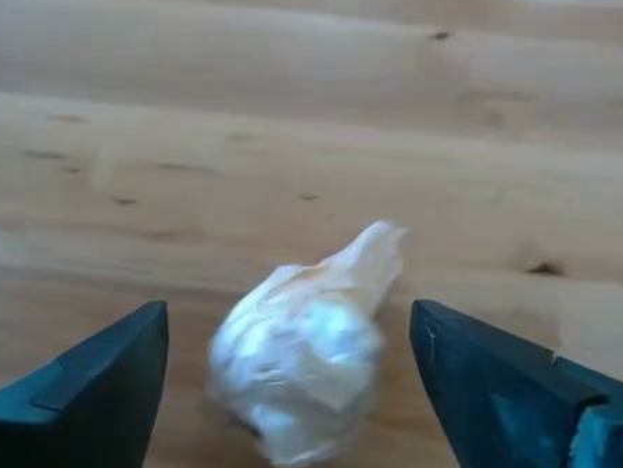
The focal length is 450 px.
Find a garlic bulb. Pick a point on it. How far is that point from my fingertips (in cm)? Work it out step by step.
Where the fingertips would meet: pixel (299, 319), depth ≈ 10.9 cm
Garlic bulb: pixel (297, 339), depth ≈ 10.2 cm
Forward = object depth - fingertip depth = 10.2 - 10.9 = -0.7 cm
Right of the fingertips ≈ -0.1 cm
Down from the fingertips ≈ 0.3 cm
Total distance = sqrt(forward^2 + right^2 + down^2) = sqrt((-0.7)^2 + (-0.1)^2 + 0.3^2) = 0.8 cm
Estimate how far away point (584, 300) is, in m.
0.142
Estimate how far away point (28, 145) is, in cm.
14.9
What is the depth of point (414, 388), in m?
0.134
